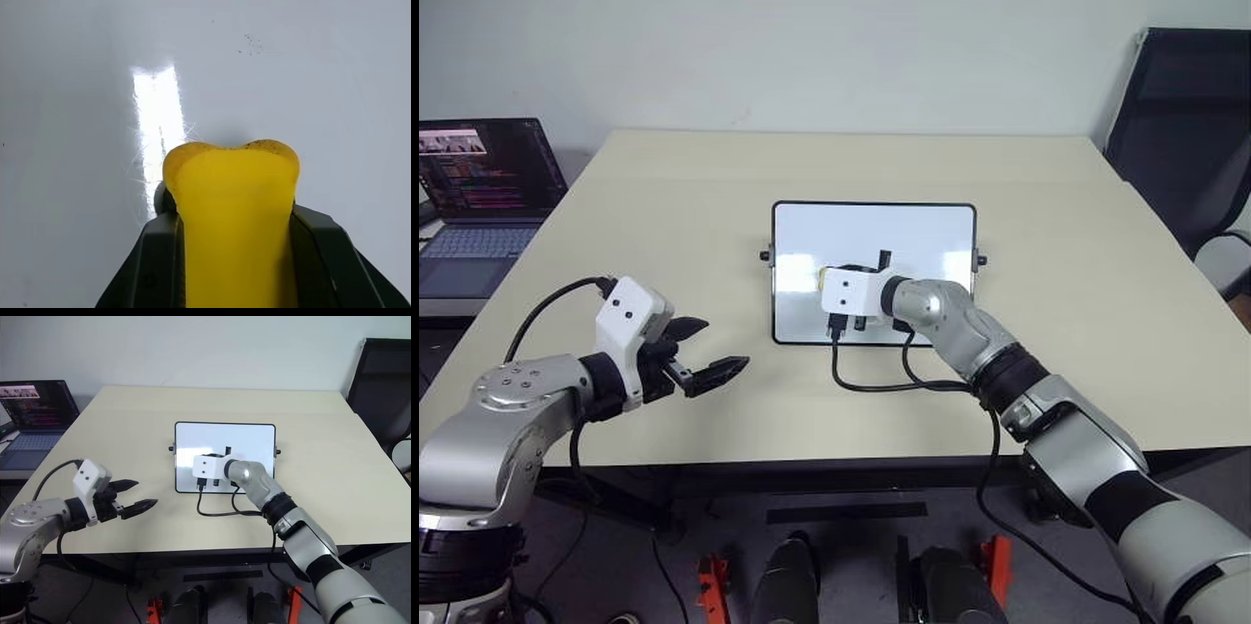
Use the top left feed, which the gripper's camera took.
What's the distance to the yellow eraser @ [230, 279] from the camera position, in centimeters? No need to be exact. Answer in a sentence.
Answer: The estimated depth of the yellow eraser @ [230, 279] from the camera is 8cm.
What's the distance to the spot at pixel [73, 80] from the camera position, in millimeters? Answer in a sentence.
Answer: The distance between the lens and the spot at pixel [73, 80] is 111mm.
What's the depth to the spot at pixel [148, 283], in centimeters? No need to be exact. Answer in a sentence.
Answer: In this image, the depth of the spot at pixel [148, 283] is roughly 7cm.
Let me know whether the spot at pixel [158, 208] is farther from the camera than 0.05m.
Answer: yep
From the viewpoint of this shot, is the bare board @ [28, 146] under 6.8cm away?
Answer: nope
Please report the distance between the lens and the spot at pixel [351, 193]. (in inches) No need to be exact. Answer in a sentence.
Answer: From where the picture was taken, the spot at pixel [351, 193] is about 5in away.
